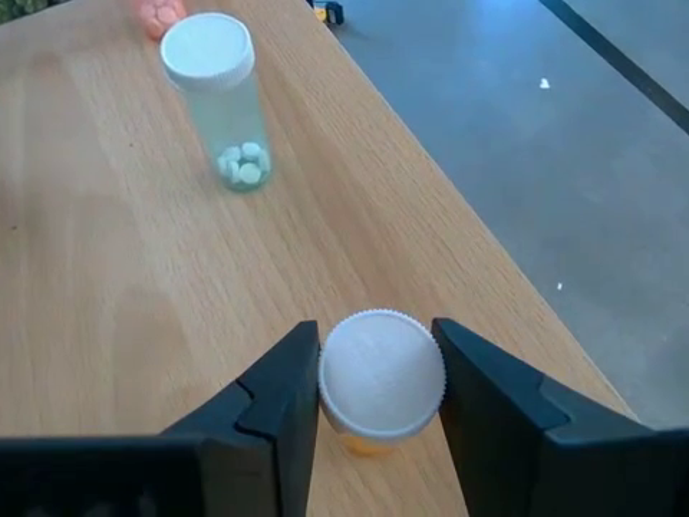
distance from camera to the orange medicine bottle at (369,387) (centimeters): 9.1
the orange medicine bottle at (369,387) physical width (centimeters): 2.7
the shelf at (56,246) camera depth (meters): 0.175
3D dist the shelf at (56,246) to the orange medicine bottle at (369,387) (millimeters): 144
